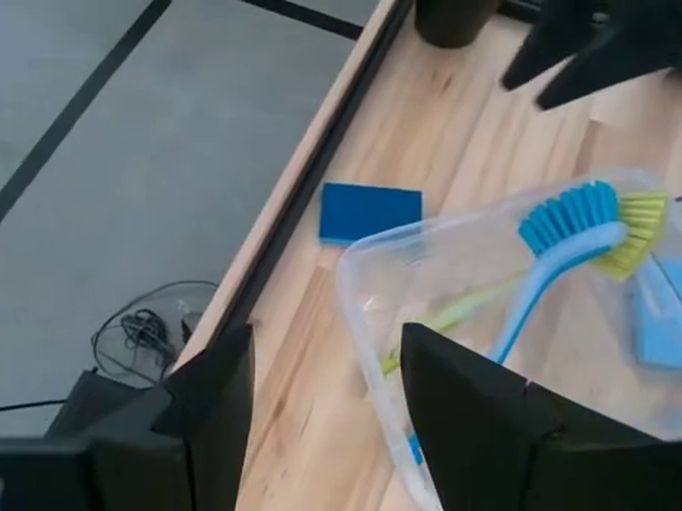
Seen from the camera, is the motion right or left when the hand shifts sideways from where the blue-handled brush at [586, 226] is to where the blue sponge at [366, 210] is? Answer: Left
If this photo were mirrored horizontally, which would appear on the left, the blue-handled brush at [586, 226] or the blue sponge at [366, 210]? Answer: The blue-handled brush
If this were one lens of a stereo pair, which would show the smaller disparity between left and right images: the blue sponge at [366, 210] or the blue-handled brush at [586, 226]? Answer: The blue sponge
